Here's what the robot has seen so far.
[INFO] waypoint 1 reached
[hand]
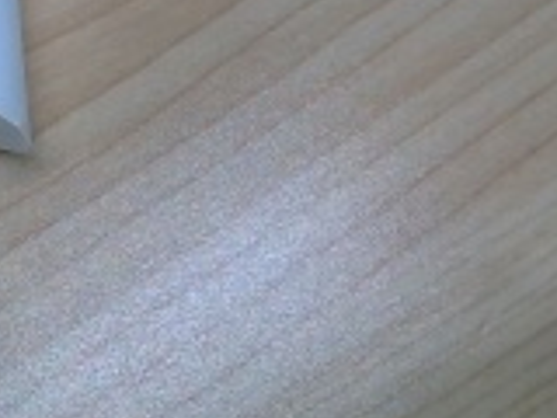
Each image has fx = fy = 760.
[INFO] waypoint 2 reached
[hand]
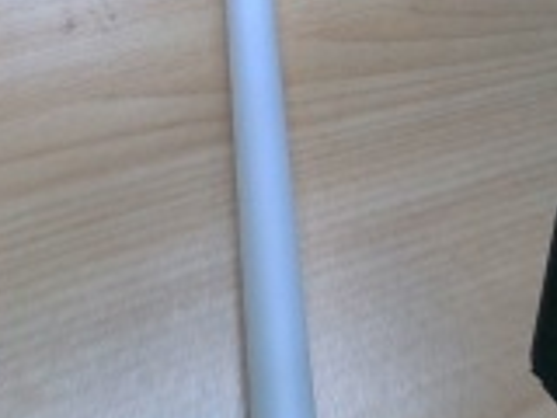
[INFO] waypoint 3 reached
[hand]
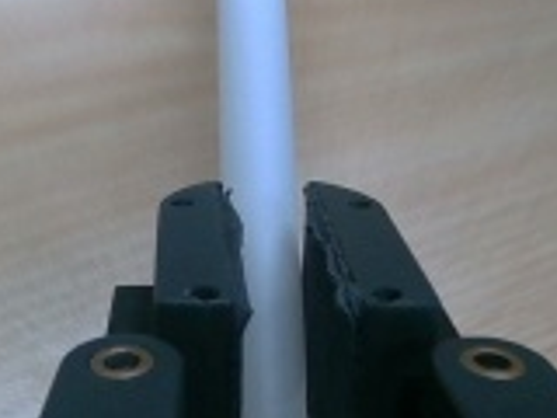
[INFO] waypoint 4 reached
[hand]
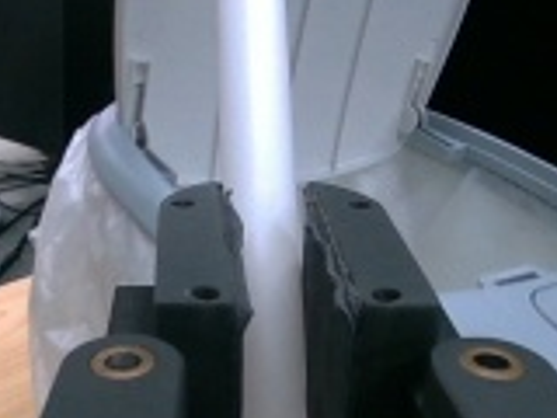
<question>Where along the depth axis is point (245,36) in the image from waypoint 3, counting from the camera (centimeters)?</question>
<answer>13.9</answer>
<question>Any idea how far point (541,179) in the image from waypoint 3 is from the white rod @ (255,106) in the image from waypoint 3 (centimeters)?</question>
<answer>6.2</answer>
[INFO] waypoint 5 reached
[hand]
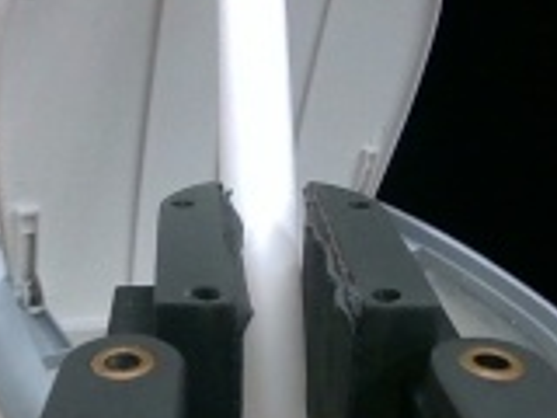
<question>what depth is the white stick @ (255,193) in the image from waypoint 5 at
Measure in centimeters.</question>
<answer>11.7</answer>
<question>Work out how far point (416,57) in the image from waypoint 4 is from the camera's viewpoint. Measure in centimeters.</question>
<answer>34.8</answer>
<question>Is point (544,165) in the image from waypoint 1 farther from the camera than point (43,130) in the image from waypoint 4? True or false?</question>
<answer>False.</answer>
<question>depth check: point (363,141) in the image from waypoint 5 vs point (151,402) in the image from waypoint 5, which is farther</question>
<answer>point (363,141) in the image from waypoint 5</answer>
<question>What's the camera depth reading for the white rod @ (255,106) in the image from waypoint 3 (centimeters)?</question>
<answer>13.0</answer>
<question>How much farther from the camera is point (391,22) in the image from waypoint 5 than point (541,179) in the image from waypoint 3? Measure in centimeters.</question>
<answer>12.8</answer>
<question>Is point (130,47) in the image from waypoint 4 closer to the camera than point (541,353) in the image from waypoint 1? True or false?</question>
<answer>False.</answer>
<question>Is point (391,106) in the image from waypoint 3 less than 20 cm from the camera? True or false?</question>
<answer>True.</answer>
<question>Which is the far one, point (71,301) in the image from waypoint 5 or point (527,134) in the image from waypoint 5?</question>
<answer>point (527,134) in the image from waypoint 5</answer>
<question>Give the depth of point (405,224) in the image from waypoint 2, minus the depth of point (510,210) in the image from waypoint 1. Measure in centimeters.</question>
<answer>6.3</answer>
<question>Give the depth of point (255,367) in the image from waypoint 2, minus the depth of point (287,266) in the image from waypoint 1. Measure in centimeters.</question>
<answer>4.0</answer>
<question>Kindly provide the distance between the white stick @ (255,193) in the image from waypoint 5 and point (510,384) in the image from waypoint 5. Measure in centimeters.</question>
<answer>5.4</answer>
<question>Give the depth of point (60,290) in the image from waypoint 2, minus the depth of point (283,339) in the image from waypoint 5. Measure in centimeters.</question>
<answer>4.8</answer>
